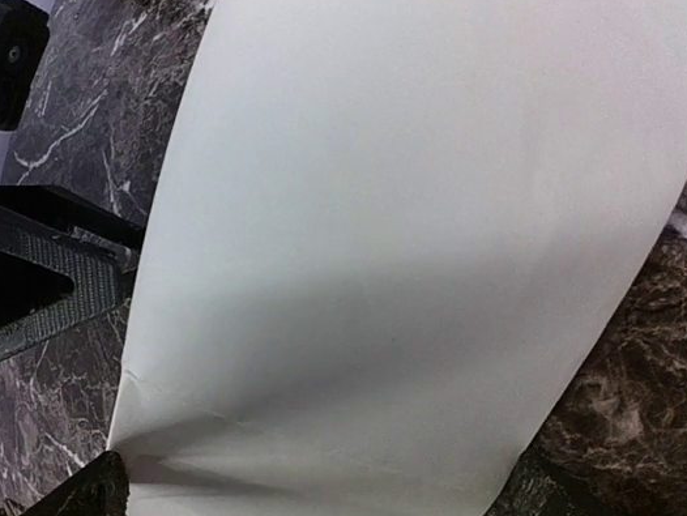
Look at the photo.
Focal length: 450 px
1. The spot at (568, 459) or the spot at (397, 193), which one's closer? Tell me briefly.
The spot at (568, 459) is closer to the camera.
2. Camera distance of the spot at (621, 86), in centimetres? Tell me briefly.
9.6 centimeters, roughly.
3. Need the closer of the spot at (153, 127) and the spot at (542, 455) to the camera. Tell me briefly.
The spot at (542, 455) is nearer the lens.
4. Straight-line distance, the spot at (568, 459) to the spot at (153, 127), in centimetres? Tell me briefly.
Approximately 22.5 centimeters.
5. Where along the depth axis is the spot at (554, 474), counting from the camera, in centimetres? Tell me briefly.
Roughly 8.0 centimeters.
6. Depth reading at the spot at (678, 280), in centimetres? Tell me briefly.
I'd estimate 8.4 centimeters.
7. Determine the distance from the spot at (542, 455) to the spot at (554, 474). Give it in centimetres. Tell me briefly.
I'd say 0.8 centimeters.
